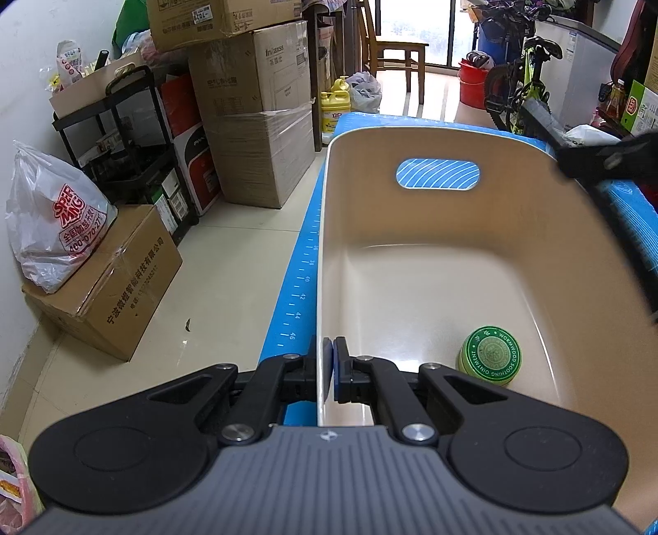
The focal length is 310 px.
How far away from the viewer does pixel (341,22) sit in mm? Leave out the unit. 1402
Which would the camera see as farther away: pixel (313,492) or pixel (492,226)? pixel (492,226)
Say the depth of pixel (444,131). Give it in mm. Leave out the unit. 233
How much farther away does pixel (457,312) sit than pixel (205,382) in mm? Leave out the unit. 171
